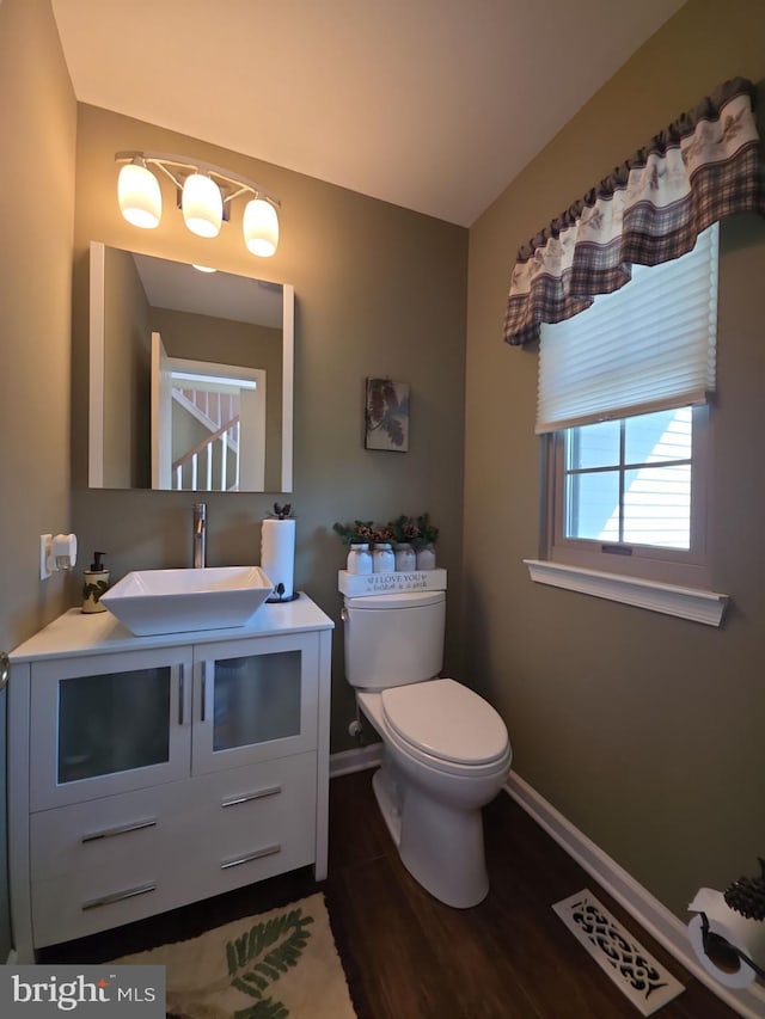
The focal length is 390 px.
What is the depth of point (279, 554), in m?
1.50
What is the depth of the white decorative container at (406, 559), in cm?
166.7
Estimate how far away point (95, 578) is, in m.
1.28
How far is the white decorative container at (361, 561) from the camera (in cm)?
157.4
